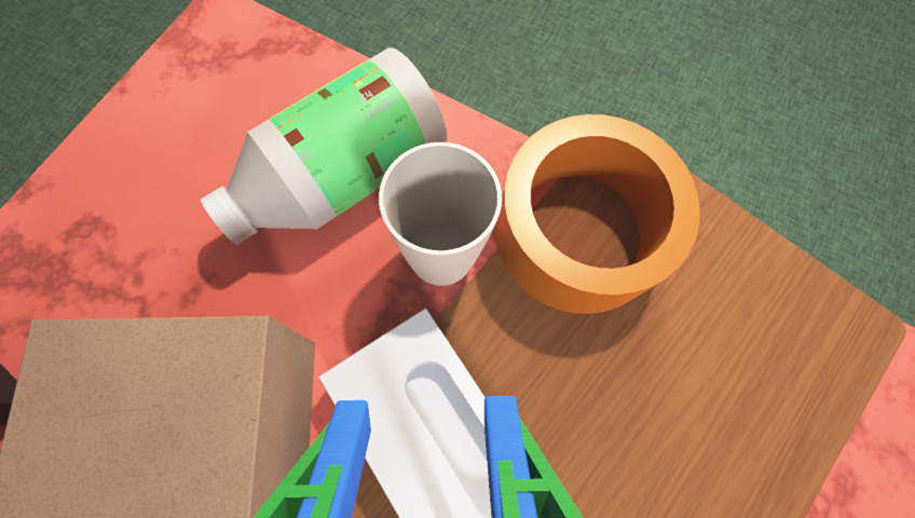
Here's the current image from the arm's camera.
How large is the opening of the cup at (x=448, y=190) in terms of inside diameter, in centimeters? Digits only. 5.1
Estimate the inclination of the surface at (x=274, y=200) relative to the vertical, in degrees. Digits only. 36
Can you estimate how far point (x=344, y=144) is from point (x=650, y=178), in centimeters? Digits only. 16.9
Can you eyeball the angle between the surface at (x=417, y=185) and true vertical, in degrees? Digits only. 5
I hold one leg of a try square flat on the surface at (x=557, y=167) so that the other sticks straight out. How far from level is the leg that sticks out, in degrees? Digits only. 0
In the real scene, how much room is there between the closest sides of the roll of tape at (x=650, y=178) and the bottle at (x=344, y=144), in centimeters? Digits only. 4.2
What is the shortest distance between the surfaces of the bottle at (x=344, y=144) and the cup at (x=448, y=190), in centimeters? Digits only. 2.4
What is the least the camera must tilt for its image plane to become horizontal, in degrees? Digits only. 18
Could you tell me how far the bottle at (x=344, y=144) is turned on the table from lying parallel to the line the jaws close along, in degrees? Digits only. 36
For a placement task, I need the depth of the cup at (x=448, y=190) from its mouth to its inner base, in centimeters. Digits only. 7.7
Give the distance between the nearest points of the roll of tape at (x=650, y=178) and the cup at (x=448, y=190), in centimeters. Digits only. 1.0
